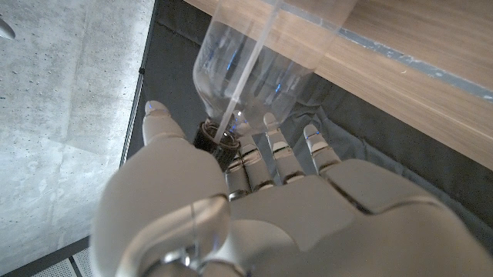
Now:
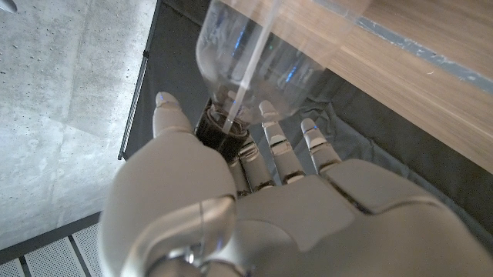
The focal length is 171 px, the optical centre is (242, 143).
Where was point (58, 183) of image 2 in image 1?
[58, 203]
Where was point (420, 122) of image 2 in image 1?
[408, 119]
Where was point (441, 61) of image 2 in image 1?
[409, 61]
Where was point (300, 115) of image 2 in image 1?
[293, 120]
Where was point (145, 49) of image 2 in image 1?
[141, 66]
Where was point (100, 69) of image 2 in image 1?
[97, 88]
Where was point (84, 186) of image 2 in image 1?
[84, 205]
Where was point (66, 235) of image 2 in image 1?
[67, 256]
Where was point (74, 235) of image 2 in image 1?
[75, 256]
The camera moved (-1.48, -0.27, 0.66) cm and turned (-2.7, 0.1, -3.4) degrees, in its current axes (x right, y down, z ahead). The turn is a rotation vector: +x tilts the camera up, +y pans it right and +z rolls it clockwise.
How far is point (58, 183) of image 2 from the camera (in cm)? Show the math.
In image 1: (58, 203)
Lens distortion: small
With the camera's turn undone = (58, 203) rotated by (2.7, -0.1, 3.4) degrees = (57, 183)
Parallax in x = 57 − 58 = -1 px, too small to triangulate
Depth ≈ 97.1 cm
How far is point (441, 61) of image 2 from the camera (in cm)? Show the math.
In image 1: (409, 61)
Lens distortion: small, but non-square pixels can throw off triangulation
Depth ≈ 15.2 cm
